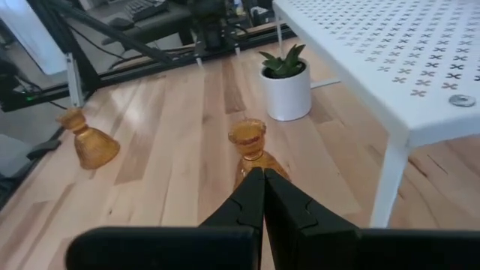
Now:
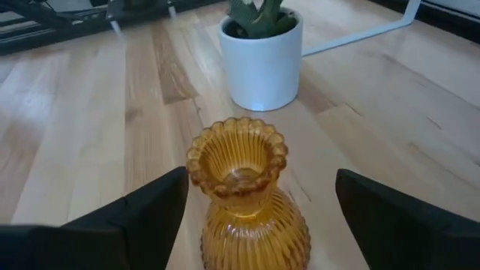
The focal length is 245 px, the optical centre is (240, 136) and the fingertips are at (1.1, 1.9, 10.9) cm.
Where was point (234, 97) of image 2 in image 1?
[268, 112]
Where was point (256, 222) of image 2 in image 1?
[256, 163]
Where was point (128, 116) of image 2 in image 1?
[204, 119]
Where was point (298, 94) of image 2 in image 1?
[310, 111]
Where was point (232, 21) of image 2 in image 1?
[267, 68]
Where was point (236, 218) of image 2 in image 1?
[246, 160]
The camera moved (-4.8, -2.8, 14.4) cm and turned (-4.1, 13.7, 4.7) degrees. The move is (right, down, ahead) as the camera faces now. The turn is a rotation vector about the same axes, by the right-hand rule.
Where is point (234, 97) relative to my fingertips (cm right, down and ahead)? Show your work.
Match in image 1: (268, 112)
Lens distortion: small
Without the rotation = (268, 112) rotated by (4.1, -13.7, -4.7) degrees = (206, 94)
Shift in x = 206 - 234 = -28 px
Pixels from centre = 206 - 240 = -34 px
Depth = (focal length * move right - pixels from centre * move ahead) / shift = (245 * (-4.8) - (-34) * 14.4) / (-28) = (-1176 - (-489.6)) / (-28) = -686.4 / (-28) = 24.5 cm
Right of the camera = (x - centre x) * depth / focal length = (234 - 240) * 24.5 / 245 = -0.6 cm
Down from the camera = (y - centre y) * depth / focal length = (97 - 136) * 24.5 / 245 = -3.9 cm
From the fingertips = (right, down, depth) - fingertips = (-0.6, -3.9, 24.5) - (1.1, 1.9, 10.9) = (-1.7, -5.8, 13.6) cm
If I closed now, would that point be between the fingertips? no
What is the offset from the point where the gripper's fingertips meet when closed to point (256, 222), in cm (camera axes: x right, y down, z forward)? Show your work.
Match in image 1: (256, 163)
Lens distortion: small
Without the rotation = (256, 163) rotated by (4.1, -13.7, -4.7) degrees = (199, 147)
Shift in y = 147 - 222 = -75 px
Pixels from centre = 147 - 136 = 11 px
Depth = (focal length * move down - pixels from centre * move ahead) / shift = (245 * (-2.8) - 11 * 14.4) / (-75) = (-686 - 158.4) / (-75) = -844.4 / (-75) = 11.3 cm
Right of the camera = (x - centre x) * depth / focal length = (256 - 240) * 11.3 / 245 = 0.7 cm
Down from the camera = (y - centre y) * depth / focal length = (222 - 136) * 11.3 / 245 = 4.0 cm
From the fingertips = (right, down, depth) - fingertips = (0.7, 4.0, 11.3) - (1.1, 1.9, 10.9) = (-0.4, 2.1, 0.4) cm
If I closed now, would that point be between the fingertips? no
